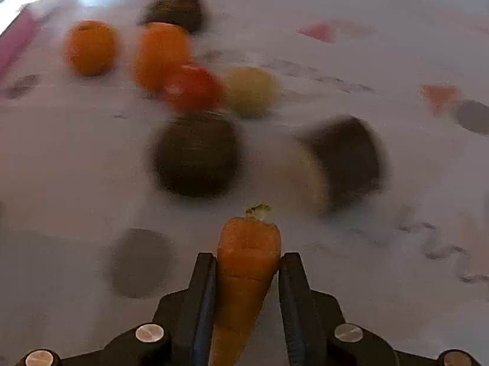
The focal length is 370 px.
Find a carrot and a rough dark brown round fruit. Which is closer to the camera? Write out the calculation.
Carrot: pixel (250, 243), depth ≈ 11.6 cm
Rough dark brown round fruit: pixel (197, 155), depth ≈ 15.1 cm
Depths: 11.6 < 15.1
Closer: carrot
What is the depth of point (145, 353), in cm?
7.1
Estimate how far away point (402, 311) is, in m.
0.12
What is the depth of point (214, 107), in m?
0.19
